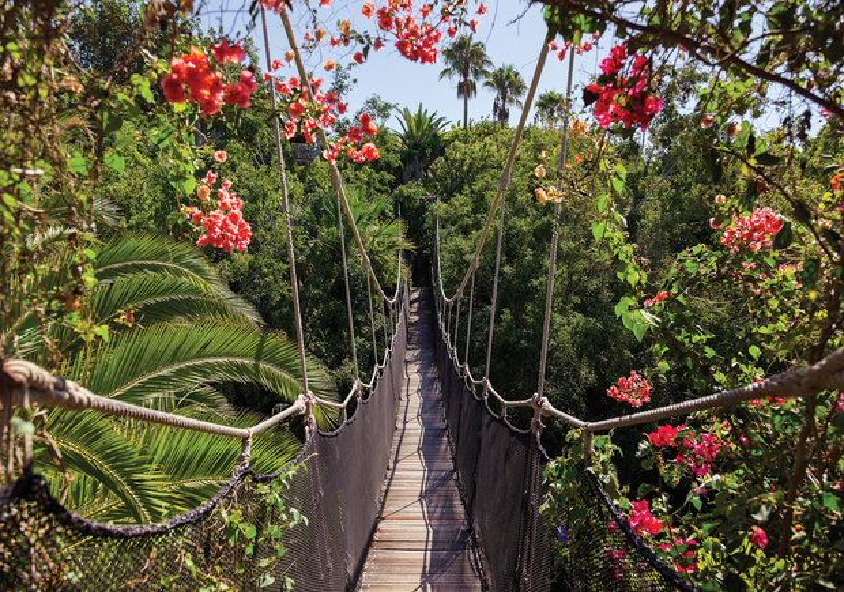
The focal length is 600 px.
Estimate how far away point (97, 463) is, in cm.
287.7
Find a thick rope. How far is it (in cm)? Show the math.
Pixel: (286, 214)
Endpoints: (262, 6), (306, 389)
Apparent span = sqrt((306 - 262)^2 + (389 - 6)^2) = 386 px
Actual span: about 189.1 cm
Distance = focal length * actual span / apparent span = 600 * 189.1 / 386 = 293.9 cm
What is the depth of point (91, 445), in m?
2.902
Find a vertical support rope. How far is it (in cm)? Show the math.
Pixel: (556, 238)
Endpoints: (539, 396), (572, 48)
Apparent span = sqrt((572 - 539)^2 + (396 - 48)^2) = 350 px
Actual span: about 175.8 cm
Distance = focal length * actual span / apparent span = 600 * 175.8 / 350 = 301.4 cm
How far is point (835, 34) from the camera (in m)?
1.715
